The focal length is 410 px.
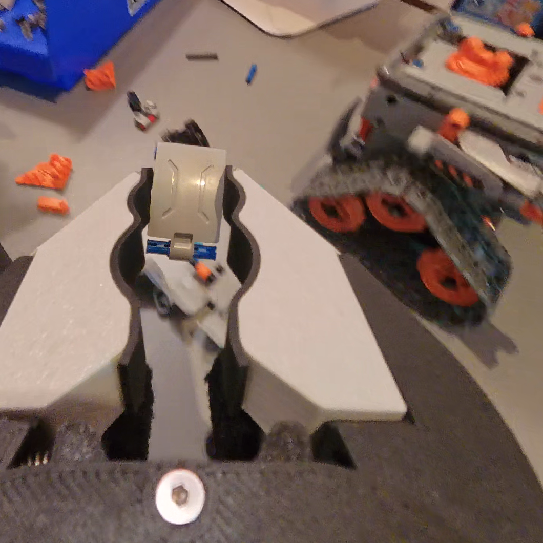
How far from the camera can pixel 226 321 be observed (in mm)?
254

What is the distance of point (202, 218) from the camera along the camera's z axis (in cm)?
13.4

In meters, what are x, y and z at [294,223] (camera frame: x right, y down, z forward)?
(0.004, -0.013, 0.107)

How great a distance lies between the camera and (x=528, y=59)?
0.239 meters

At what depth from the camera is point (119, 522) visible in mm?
49

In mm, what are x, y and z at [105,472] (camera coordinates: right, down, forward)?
(-22, 25, 52)

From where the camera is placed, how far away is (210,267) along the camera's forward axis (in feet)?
0.877

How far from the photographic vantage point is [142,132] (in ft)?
1.065

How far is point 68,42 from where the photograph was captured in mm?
297

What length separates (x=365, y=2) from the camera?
18.03 inches

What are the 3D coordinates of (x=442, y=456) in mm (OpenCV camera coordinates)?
(22, 25, 68)

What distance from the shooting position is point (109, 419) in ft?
0.243
